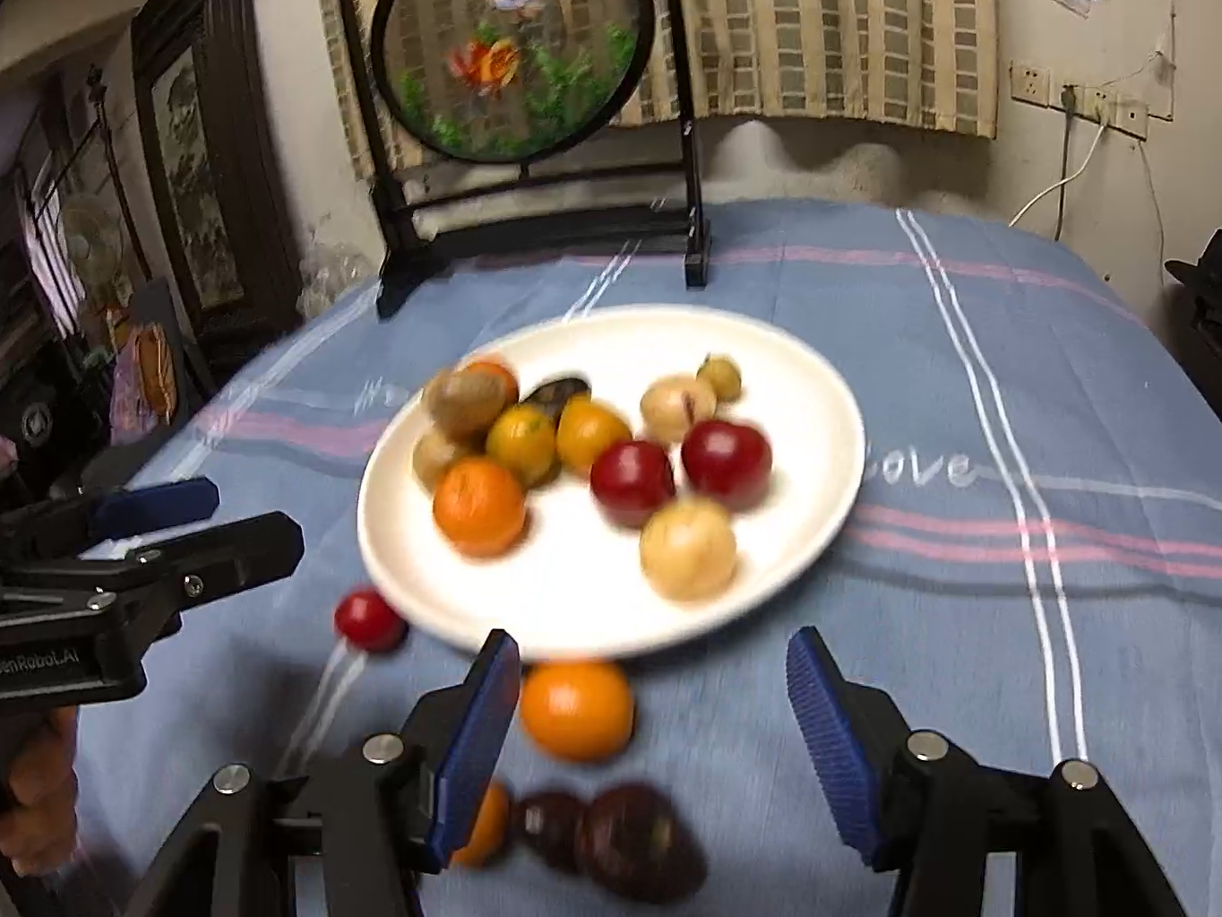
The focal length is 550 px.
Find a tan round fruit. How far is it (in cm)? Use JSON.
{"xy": [686, 543], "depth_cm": 20.0}
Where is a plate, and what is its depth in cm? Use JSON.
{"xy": [572, 592], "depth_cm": 23.2}
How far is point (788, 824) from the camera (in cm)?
15.5
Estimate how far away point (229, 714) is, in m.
0.20
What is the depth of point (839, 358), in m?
0.34
